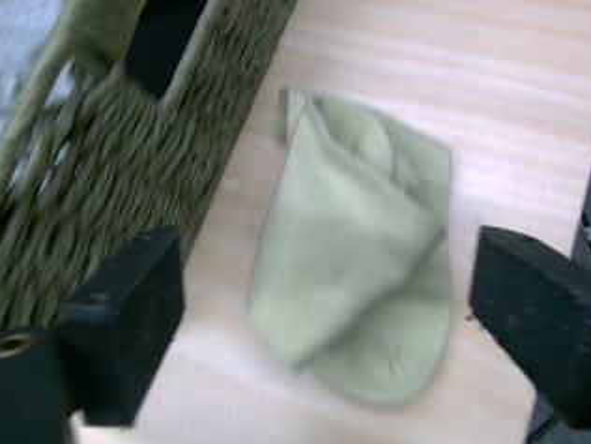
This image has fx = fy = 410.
Input: Determine the physical width of the sock. Measure in metres. No need to be exact.
Output: 0.08
Input: I'm curious how long the sock is. Measure in metres. No need to be exact.
Output: 0.13
